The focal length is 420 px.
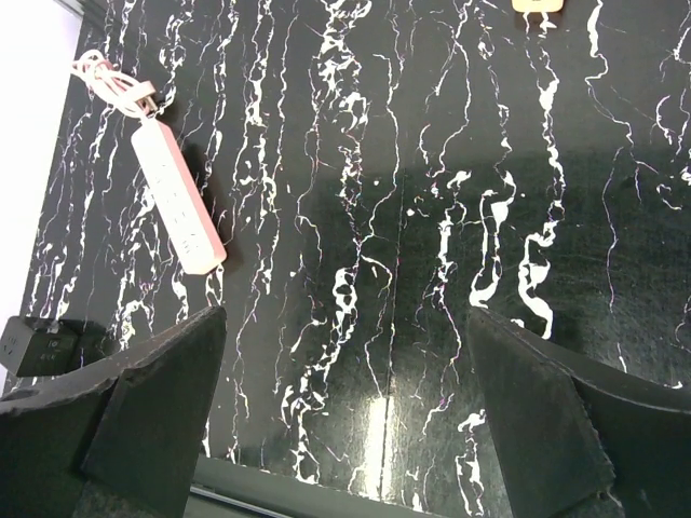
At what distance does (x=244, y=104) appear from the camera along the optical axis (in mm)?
513

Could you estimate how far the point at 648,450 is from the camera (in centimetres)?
6.1

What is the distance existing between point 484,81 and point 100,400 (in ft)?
1.34

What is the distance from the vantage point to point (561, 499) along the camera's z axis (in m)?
0.09

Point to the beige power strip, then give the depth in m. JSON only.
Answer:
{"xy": [178, 194], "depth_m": 0.479}

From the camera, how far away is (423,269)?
38.2 cm

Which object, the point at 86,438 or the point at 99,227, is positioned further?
the point at 99,227

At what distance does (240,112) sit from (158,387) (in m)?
0.47

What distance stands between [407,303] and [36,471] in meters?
0.34

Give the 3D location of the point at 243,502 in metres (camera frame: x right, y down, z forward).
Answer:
(-0.106, 0.238, 0.418)

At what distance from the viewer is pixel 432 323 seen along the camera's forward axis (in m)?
0.37

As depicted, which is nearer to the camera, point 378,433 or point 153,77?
point 378,433

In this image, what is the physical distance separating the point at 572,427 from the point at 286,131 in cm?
45.2

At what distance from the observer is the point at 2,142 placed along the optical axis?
0.66m

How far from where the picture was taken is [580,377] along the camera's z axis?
8.5 centimetres

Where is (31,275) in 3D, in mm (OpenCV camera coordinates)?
(-481, 18, 632)

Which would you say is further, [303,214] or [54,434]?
[303,214]

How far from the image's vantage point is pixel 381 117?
1.410 feet
